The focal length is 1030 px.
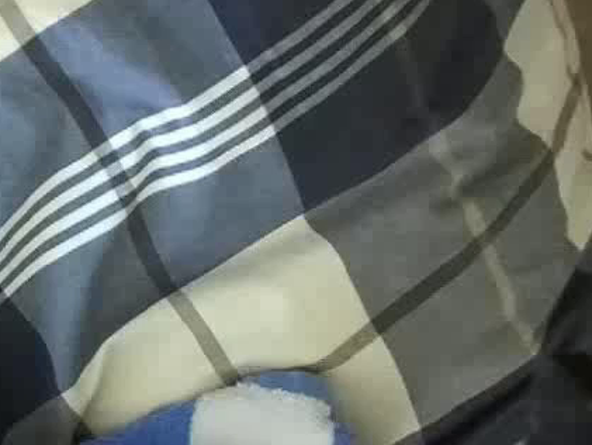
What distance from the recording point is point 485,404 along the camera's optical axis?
0.598 metres

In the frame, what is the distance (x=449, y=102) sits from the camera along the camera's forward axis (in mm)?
547

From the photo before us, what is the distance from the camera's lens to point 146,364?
0.512 metres

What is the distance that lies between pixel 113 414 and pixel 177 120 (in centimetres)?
15.5

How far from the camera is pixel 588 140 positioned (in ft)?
2.206

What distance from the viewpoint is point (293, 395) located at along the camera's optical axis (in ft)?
1.688

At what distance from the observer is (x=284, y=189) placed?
0.508 m

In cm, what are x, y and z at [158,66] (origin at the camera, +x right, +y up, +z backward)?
(-6.2, 7.0, -46.3)

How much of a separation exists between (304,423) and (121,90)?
0.599 ft

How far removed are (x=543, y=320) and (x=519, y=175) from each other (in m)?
0.083

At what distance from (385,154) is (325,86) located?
5.2 cm

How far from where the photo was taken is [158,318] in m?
0.509

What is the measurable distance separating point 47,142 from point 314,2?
13.6cm

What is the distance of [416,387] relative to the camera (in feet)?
1.876

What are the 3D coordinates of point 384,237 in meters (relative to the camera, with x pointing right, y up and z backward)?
(0.042, -0.008, -0.539)

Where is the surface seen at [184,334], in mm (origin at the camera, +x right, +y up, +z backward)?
(-55, -56, -513)

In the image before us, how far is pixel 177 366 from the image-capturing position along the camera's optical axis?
516 millimetres

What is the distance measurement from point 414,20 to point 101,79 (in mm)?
154
